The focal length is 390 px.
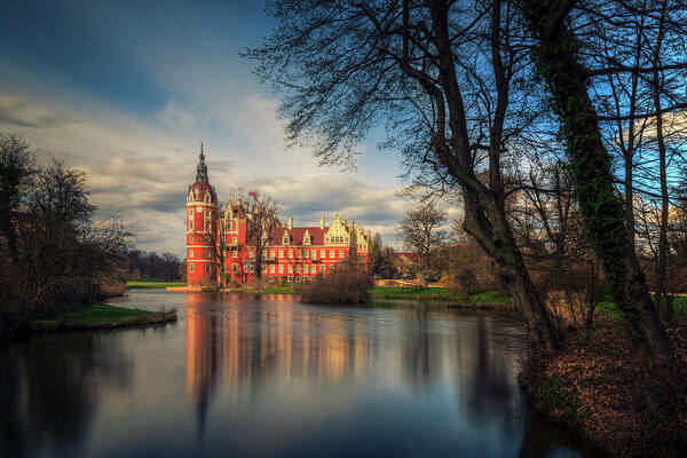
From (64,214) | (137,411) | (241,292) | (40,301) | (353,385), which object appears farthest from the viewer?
(241,292)

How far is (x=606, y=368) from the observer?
6.34m

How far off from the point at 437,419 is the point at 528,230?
6.48m

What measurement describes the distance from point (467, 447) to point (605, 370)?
2.54 m

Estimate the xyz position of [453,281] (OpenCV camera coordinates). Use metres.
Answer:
(9.66, 4.56, 34.12)

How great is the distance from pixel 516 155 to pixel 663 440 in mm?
6028

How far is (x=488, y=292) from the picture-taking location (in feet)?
113

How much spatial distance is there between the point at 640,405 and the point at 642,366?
50 centimetres

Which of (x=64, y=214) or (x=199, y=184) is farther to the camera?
(x=199, y=184)

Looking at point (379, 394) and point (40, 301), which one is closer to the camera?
point (379, 394)

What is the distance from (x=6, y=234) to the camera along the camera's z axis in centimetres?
1792

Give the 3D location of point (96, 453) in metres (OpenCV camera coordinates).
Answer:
(-3.68, 3.36, 5.82)

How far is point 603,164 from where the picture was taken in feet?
19.1

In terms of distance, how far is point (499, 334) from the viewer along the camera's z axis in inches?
663

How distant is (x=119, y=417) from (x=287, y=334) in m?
9.82

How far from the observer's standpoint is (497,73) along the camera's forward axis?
8047 mm

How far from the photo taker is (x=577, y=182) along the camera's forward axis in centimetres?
605

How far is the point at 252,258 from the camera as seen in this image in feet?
204

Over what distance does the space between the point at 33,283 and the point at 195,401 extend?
12506 mm

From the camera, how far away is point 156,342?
48.2ft

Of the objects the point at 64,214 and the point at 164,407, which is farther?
the point at 64,214

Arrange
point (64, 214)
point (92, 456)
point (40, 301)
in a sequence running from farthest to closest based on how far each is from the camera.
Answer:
1. point (64, 214)
2. point (40, 301)
3. point (92, 456)

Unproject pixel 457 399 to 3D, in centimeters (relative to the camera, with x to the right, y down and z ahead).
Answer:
(249, 371, 852)
